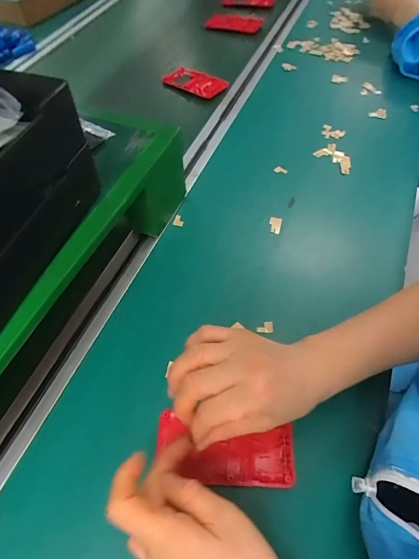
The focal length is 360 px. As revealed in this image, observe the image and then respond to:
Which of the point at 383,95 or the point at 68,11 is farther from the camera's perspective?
the point at 68,11

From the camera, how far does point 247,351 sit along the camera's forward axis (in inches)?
10.58

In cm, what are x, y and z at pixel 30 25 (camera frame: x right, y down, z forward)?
(-42.0, -59.6, 85.5)

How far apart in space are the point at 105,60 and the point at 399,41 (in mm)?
777

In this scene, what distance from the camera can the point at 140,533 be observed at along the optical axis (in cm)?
21.6

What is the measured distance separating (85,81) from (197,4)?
370mm

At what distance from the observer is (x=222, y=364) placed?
0.868 ft

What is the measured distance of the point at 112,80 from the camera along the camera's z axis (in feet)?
3.560

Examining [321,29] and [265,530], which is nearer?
[265,530]

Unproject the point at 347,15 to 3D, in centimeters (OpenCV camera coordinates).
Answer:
(31.3, -60.1, 82.8)

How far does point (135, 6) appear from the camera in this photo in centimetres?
107.0

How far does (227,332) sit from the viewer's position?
0.284 meters

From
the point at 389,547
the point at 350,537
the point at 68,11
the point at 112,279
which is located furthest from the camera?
the point at 68,11

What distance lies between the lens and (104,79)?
1066 mm

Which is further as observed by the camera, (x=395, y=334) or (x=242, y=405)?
(x=395, y=334)

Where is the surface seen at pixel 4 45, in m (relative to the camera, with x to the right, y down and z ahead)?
(-0.411, -0.471, 0.730)

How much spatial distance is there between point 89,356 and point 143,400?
11.5 centimetres

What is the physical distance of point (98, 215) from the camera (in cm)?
37.7

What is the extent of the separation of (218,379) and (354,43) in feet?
2.634

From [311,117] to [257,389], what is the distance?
0.559 metres

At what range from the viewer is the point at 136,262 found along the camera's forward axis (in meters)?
0.498

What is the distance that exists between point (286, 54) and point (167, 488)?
792mm

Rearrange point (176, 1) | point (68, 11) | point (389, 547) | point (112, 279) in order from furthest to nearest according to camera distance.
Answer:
point (176, 1)
point (68, 11)
point (112, 279)
point (389, 547)
